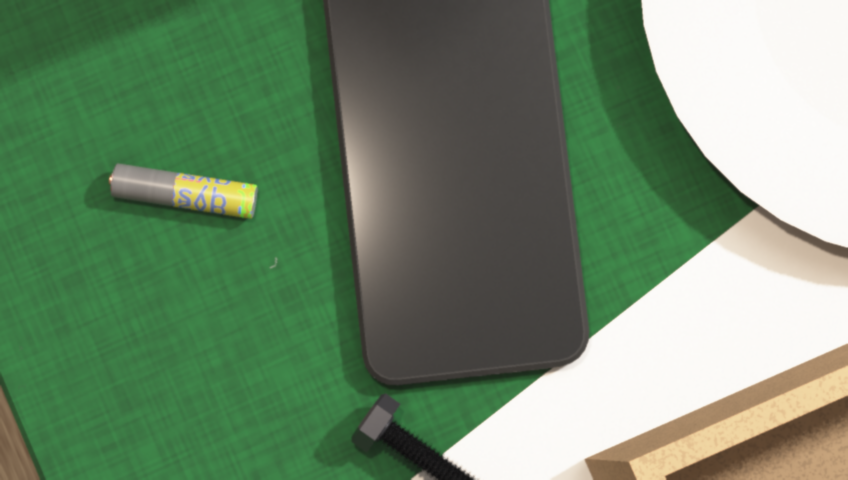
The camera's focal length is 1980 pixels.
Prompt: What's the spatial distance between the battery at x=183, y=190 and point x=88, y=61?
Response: approximately 5.4 cm

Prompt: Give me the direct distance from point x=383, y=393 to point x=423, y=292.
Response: approximately 3.4 cm

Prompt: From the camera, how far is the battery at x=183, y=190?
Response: approximately 60.5 cm

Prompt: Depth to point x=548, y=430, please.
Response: approximately 60.9 cm

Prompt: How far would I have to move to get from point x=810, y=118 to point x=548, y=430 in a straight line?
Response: approximately 12.7 cm

